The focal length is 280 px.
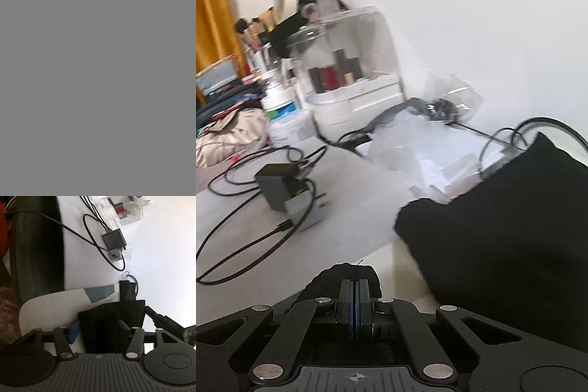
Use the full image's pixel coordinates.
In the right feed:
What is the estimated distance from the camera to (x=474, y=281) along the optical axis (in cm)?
25.4

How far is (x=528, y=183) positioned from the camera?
1.076 ft

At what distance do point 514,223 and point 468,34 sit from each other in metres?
0.293

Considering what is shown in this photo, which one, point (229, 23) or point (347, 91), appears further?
point (229, 23)

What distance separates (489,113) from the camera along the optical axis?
0.446 meters

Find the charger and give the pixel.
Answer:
(286, 189)

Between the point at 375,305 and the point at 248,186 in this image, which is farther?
the point at 248,186

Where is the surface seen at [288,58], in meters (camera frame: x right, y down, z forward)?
(-0.214, -0.305, 0.559)

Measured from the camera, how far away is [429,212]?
328mm

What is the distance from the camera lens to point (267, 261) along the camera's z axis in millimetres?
346

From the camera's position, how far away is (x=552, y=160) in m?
0.331

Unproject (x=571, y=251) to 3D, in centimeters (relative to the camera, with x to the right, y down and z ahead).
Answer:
(17.4, 4.8, 23.9)

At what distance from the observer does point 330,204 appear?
41.4cm

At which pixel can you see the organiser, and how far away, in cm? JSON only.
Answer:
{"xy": [351, 76], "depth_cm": 54.5}

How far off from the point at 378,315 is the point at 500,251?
204mm

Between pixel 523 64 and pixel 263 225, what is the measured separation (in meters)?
0.442

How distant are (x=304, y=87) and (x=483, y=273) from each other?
53.6cm

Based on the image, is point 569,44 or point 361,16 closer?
point 569,44

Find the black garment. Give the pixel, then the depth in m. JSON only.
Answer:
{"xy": [540, 242], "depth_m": 0.260}

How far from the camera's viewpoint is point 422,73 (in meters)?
0.522
